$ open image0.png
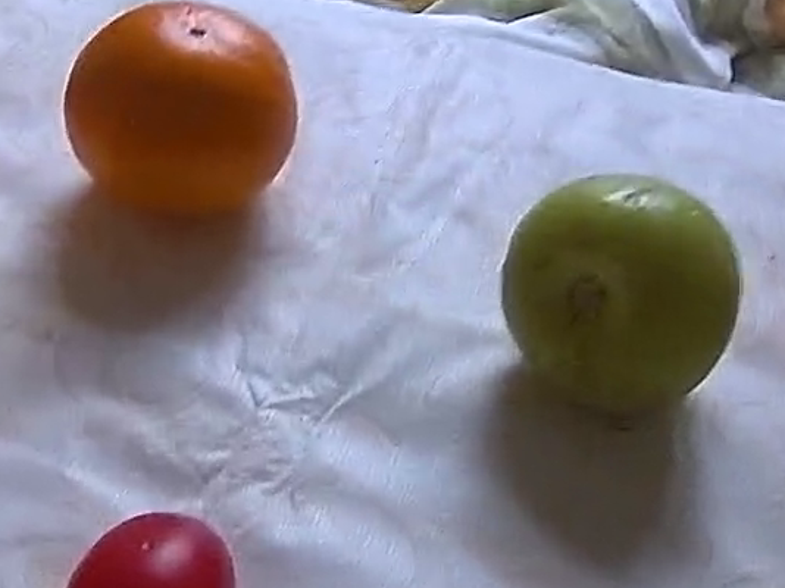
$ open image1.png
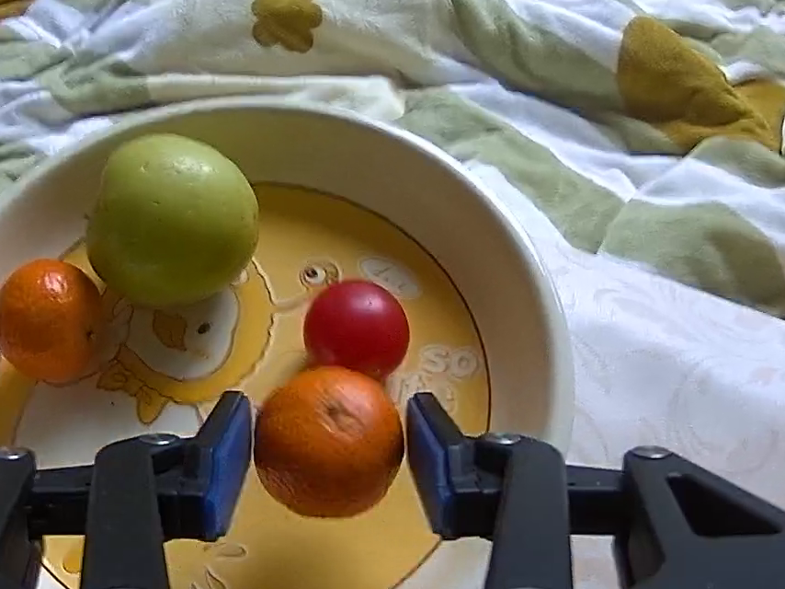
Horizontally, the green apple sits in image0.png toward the right.
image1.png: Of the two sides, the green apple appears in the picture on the left.
